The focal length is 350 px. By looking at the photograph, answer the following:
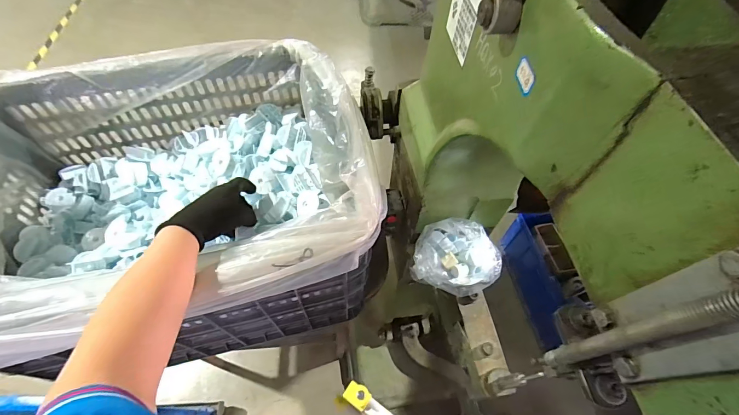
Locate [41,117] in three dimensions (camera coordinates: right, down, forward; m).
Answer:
(-0.588, -0.161, 0.623)

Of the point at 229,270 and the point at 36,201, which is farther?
the point at 36,201

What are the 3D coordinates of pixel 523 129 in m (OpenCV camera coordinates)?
(0.120, -0.061, 0.272)

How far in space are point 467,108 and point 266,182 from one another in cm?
36.7

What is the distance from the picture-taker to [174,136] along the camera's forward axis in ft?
2.425

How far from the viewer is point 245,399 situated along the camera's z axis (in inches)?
51.02

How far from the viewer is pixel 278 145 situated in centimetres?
64.5

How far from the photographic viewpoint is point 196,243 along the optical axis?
40.1 cm

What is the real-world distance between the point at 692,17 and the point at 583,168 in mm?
118

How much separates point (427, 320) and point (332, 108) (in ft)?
3.111

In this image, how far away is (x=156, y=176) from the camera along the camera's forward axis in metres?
0.700

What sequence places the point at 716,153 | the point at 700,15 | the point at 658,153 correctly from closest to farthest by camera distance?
the point at 716,153
the point at 658,153
the point at 700,15

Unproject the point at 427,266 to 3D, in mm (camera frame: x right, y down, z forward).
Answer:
(96, 99, 582)

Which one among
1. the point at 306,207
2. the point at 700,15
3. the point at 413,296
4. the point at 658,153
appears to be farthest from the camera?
the point at 413,296

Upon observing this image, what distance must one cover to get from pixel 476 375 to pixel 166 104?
0.728 metres

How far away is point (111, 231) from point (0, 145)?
0.805ft

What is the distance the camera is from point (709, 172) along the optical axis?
0.150 m

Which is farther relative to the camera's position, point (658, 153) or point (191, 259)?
point (191, 259)

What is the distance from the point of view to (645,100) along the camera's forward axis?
0.176 metres

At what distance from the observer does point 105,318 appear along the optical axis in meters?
0.299

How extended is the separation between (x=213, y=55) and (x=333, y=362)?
3.898ft

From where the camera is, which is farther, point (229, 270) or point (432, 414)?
point (432, 414)

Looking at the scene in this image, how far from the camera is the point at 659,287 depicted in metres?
0.176
